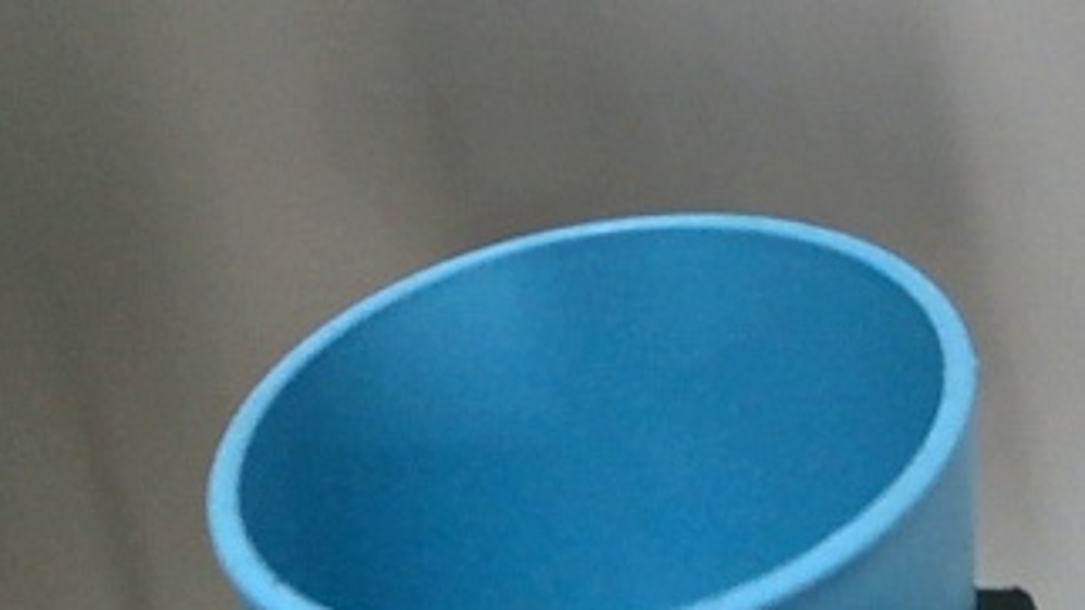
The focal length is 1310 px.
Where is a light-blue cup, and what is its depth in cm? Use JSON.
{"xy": [594, 524], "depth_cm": 17.8}
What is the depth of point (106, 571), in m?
0.26
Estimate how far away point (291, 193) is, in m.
0.27
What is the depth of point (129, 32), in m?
0.28
